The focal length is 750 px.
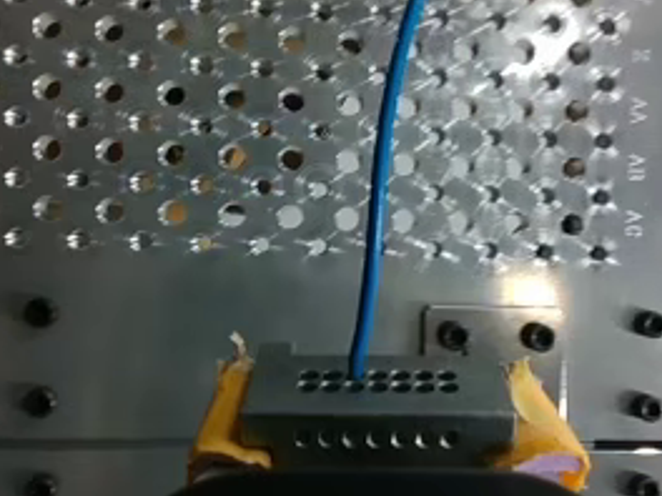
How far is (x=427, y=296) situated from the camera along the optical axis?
0.264 metres

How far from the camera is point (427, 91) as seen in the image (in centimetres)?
26.3

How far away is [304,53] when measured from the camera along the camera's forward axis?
26.2cm

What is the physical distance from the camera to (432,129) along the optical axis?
0.265 metres

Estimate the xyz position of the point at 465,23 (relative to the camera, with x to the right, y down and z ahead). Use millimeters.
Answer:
(47, -78, 264)

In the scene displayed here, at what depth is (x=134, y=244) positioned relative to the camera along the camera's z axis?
26.0cm

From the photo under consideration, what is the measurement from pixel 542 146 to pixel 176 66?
13.0cm

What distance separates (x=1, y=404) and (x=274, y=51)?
0.150m

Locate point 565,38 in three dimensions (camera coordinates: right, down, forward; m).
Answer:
(0.083, -0.074, 0.266)

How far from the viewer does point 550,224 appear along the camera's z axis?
0.874ft

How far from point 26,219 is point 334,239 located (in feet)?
0.337

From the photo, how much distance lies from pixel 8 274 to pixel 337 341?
0.367 feet

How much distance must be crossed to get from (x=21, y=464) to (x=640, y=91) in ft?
0.822

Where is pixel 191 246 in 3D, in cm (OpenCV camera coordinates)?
(-4.7, 0.0, 26.0)

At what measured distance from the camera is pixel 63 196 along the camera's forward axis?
10.16 inches

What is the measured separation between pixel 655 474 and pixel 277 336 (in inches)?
5.77

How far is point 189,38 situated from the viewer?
26.0 centimetres

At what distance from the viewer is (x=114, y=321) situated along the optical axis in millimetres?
259
